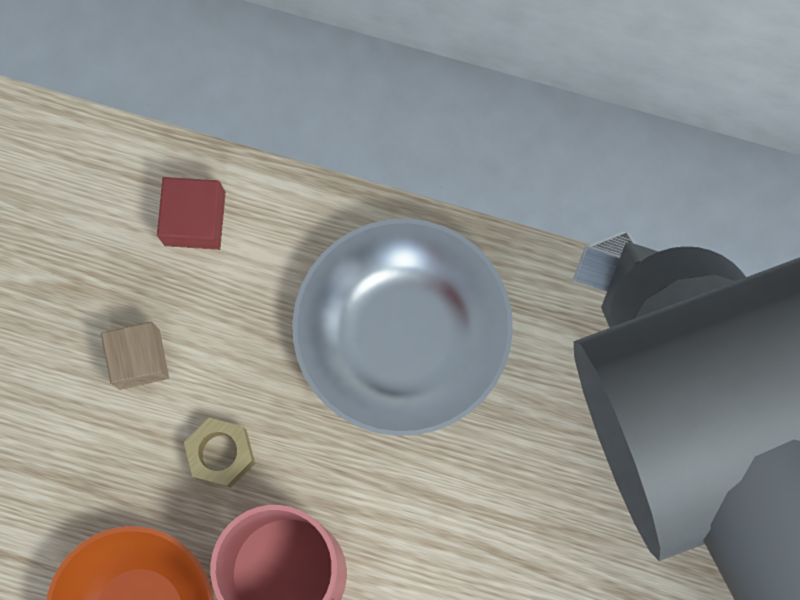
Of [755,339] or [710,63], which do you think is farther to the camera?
[710,63]

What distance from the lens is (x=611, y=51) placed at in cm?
188.8

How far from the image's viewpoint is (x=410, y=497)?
117.7 cm

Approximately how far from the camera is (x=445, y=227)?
3.850 feet

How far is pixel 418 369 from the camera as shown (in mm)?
1187

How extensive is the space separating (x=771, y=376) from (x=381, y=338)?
0.518 m

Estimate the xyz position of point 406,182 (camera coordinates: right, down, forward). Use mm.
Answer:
(7, -129, 2047)

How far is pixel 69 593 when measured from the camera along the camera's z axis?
3.783ft

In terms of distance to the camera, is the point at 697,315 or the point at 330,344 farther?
the point at 330,344

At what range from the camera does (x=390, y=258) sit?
46.99 inches

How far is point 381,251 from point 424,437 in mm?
122

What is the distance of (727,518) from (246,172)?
23.11 inches

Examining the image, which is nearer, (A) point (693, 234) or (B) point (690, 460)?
(B) point (690, 460)

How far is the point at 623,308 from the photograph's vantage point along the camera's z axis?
83.1 cm

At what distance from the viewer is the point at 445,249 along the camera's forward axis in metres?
1.183

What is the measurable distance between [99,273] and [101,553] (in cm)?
18.3

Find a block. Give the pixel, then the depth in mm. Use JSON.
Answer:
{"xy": [191, 213], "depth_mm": 1180}

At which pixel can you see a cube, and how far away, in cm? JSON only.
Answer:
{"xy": [134, 355], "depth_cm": 116.6}

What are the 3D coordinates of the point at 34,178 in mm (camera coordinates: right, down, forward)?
(-240, -80, 1223)
